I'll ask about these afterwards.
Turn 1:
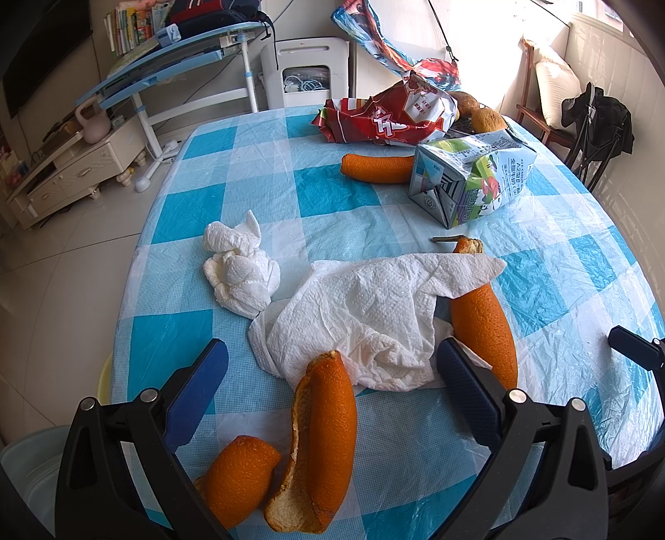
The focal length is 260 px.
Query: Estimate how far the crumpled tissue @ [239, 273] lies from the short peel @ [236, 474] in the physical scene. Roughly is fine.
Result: 9 centimetres.
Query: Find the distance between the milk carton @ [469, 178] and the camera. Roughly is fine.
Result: 12 centimetres.
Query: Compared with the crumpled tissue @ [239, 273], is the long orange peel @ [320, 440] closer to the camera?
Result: Yes.
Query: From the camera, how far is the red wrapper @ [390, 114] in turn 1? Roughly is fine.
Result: 20 centimetres.
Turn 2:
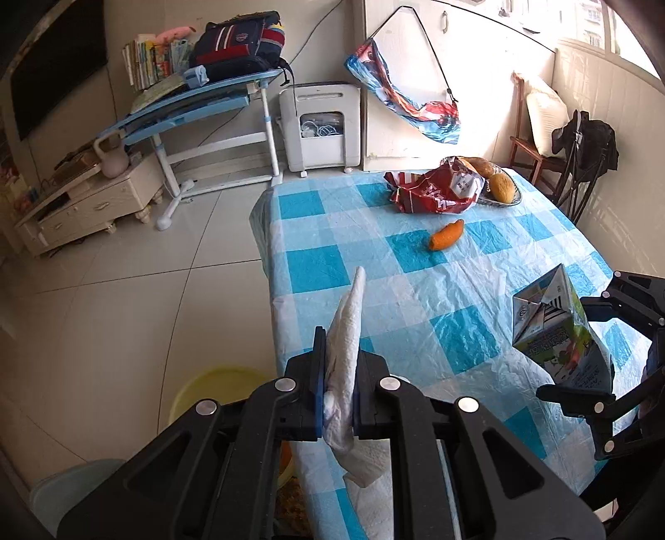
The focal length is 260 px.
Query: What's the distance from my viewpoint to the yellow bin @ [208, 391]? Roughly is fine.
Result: 36 centimetres.
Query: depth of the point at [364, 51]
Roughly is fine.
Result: 76 centimetres.
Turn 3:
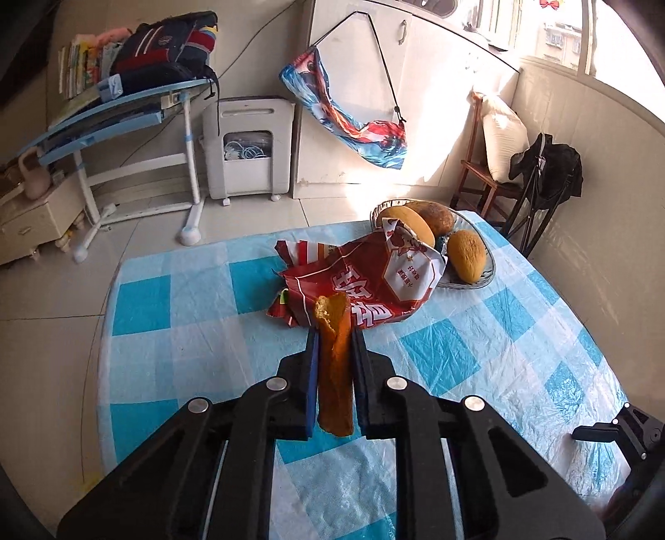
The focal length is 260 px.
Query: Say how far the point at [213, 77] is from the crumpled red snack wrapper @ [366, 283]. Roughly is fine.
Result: 89 centimetres.
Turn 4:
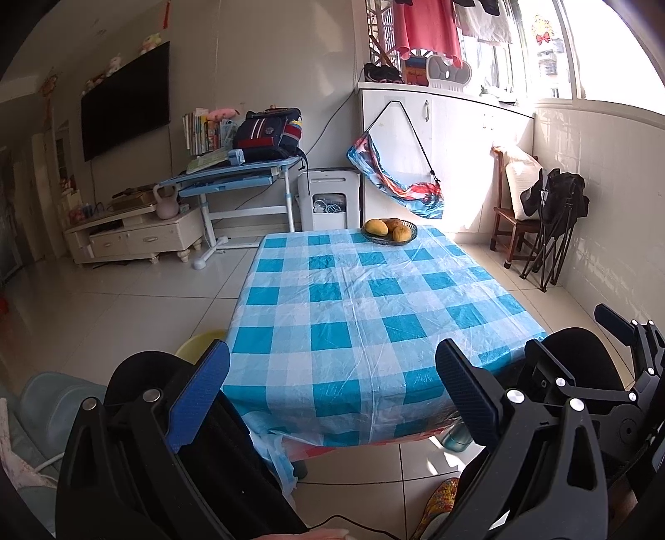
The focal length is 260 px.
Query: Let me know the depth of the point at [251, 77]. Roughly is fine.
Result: 128 centimetres.
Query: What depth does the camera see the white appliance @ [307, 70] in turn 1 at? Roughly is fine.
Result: 83 centimetres.
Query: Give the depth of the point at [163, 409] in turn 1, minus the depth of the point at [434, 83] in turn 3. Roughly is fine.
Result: -80 centimetres.
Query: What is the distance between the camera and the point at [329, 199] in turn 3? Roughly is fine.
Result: 119 centimetres.
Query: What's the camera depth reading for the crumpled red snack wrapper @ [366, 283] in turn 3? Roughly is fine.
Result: 19 centimetres.
